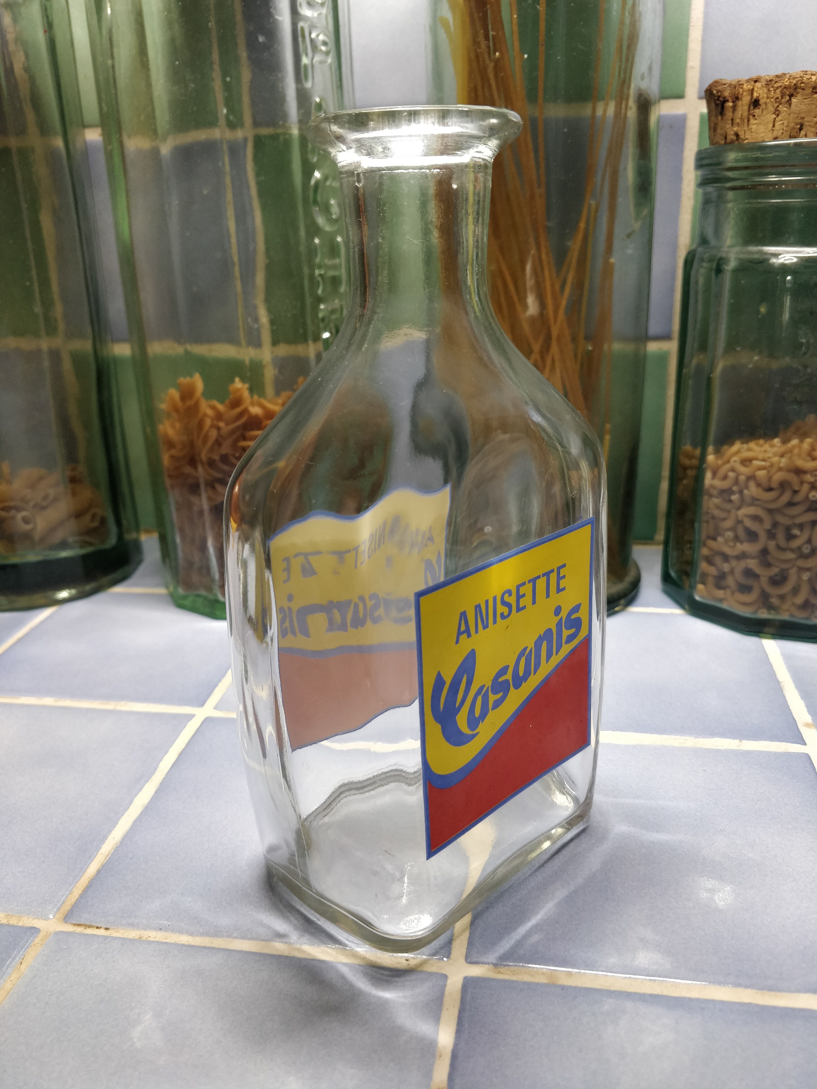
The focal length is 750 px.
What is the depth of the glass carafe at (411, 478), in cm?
21.0
